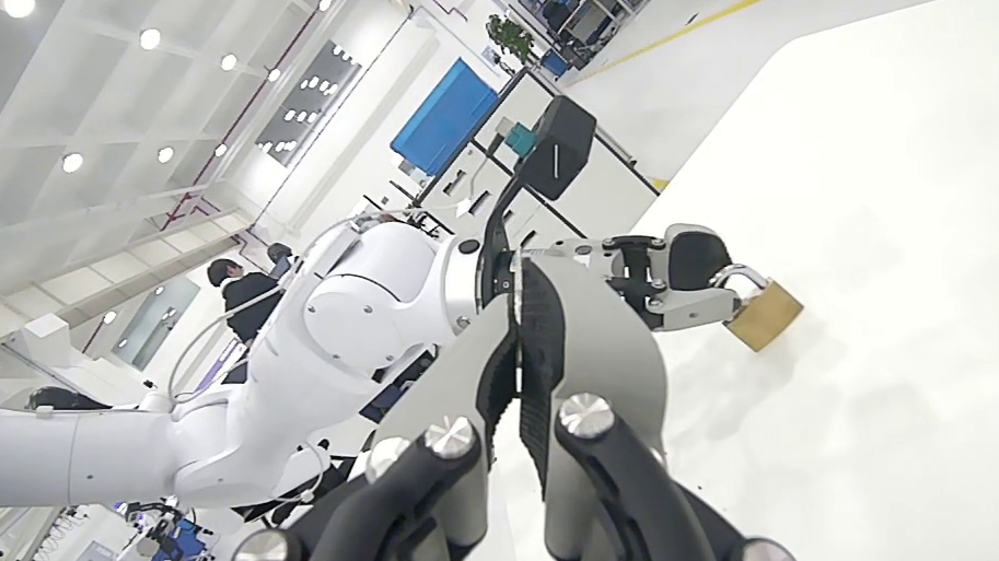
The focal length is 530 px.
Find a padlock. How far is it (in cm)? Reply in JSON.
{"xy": [764, 313], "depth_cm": 35.0}
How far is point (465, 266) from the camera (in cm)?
35.4
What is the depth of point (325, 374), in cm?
39.3
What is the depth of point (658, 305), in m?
0.331
